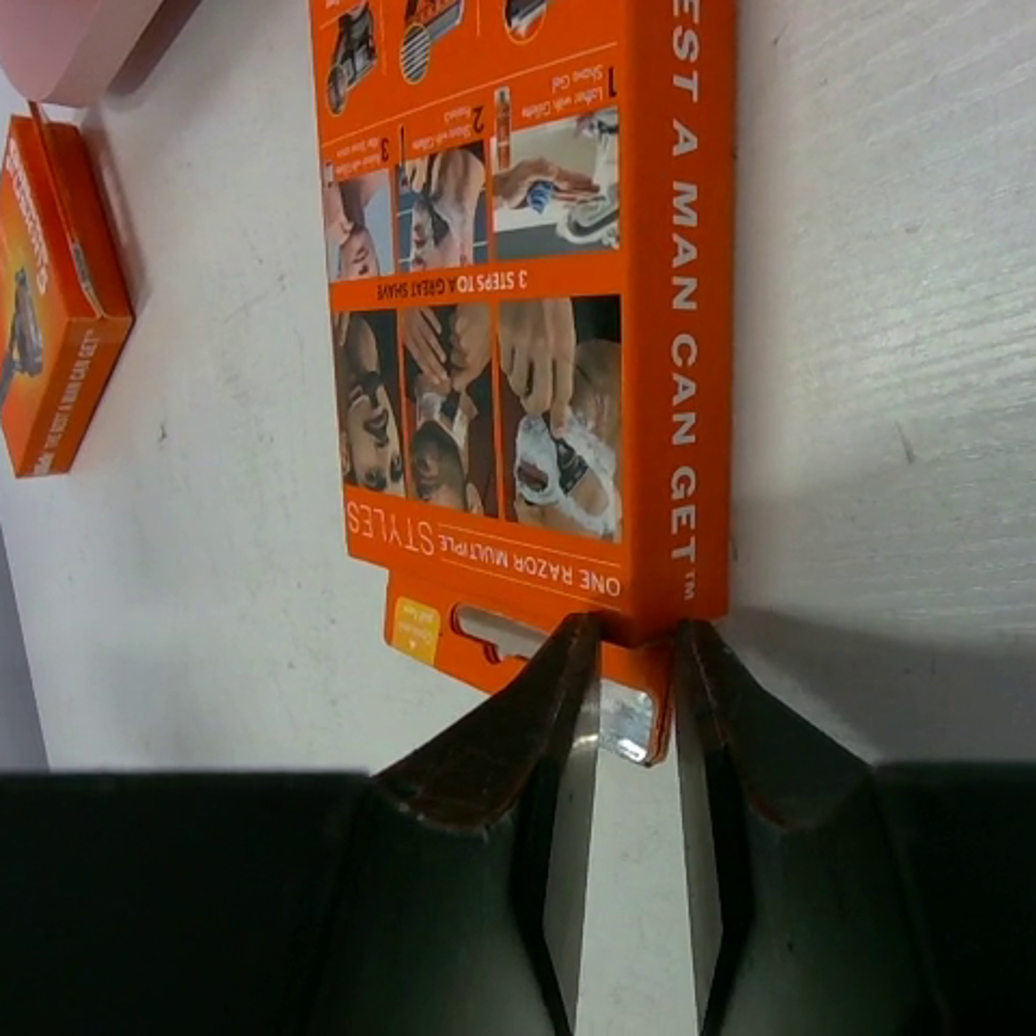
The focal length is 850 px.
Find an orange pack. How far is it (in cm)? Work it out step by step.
Position in the image: (52, 311)
Endpoints: (6, 152), (84, 433)
Size in pixels = sqrt((84 - 6)^2 + (433 - 152)^2) = 292 px
Physical size ≈ 13.4 cm
Depth = focal length * physical size / size in pixels = 850 * 13.4 / 292 = 39.0 cm
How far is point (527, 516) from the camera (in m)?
0.155
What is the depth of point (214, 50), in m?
0.271
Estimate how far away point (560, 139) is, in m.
0.134
